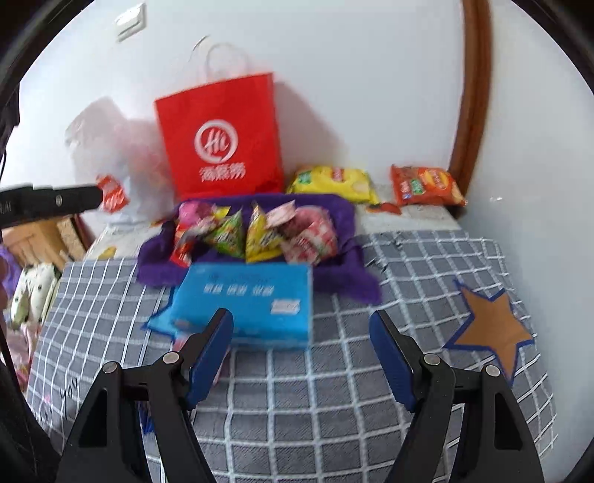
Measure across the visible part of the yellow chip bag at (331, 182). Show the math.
Actual size ~ 16.7 cm
Edges: (295, 177), (373, 188)
Apparent size = sqrt((373 - 295)**2 + (188 - 177)**2) = 79 px
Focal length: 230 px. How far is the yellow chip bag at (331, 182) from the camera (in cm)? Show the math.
Depth = focal length * actual size / apparent size = 230 * 16.7 / 79 = 48.6 cm
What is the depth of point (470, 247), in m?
0.352
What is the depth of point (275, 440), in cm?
16.1
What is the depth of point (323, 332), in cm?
25.6
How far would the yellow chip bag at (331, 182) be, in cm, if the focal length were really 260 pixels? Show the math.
Depth = focal length * actual size / apparent size = 260 * 16.7 / 79 = 55.0 cm
